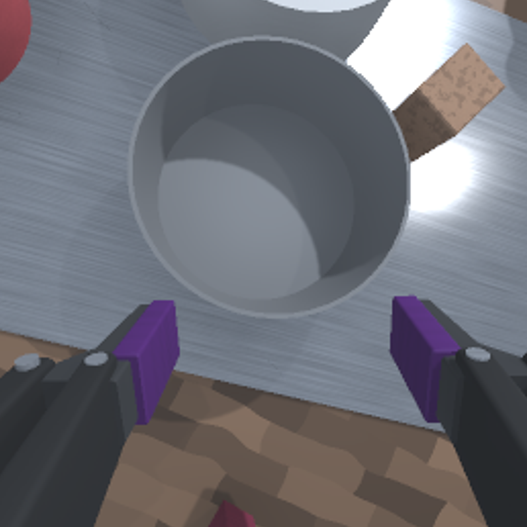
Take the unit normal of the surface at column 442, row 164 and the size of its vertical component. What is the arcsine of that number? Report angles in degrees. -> Approx. 90°.
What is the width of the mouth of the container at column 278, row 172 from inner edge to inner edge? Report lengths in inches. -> Approx. 4 inches.
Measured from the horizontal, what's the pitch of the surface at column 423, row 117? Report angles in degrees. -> Approx. 89°.
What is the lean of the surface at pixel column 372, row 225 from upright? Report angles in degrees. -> Approx. 7°.
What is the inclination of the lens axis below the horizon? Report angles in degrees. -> Approx. 80°.
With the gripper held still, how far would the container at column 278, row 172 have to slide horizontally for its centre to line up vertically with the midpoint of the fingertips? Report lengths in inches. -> Approx. 2 inches.
